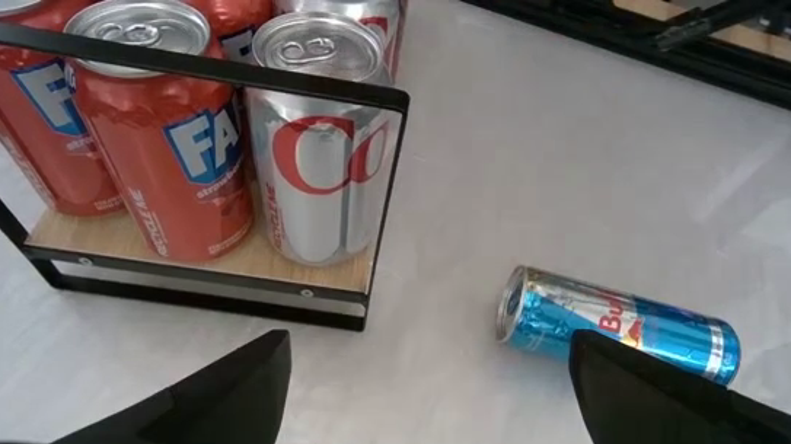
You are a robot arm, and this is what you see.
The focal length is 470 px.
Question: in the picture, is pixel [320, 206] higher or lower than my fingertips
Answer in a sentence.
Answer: Pixel [320, 206] is higher in the picture.

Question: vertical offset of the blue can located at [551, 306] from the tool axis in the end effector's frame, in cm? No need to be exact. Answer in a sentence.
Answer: The up/down offset of the blue can located at [551, 306] from the tool axis, in the tool frame, is 6 centimetres down.

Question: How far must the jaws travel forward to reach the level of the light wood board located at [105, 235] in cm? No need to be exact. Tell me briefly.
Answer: Something like 16 centimetres.

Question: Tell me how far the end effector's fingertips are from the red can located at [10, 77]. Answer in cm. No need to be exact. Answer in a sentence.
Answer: The red can located at [10, 77] is 21 centimetres away.

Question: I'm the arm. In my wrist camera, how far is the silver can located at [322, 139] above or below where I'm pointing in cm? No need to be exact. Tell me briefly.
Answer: 4 centimetres up in the tool frame.

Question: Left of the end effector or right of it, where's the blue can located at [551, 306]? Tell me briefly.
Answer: Right.

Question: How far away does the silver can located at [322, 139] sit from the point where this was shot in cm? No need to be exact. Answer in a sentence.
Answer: It's about 19 centimetres away.

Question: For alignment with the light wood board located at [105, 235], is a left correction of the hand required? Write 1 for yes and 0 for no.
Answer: 1

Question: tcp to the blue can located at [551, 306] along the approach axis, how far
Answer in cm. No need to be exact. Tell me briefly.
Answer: Roughly 16 centimetres.

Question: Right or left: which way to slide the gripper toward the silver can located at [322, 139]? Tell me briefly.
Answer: Left!

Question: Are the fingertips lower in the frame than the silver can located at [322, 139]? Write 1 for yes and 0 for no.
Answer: 1.

